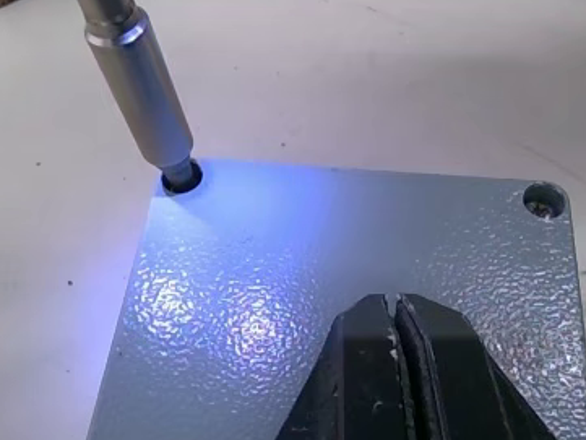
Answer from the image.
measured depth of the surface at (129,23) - 9.6 centimetres
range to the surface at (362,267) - 11.0 centimetres
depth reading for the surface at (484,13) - 22.8 centimetres
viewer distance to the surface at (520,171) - 18.9 centimetres
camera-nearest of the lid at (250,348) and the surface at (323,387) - The surface at (323,387)
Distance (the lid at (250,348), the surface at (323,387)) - 2.6 centimetres
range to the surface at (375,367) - 7.6 centimetres
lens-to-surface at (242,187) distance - 12.1 centimetres
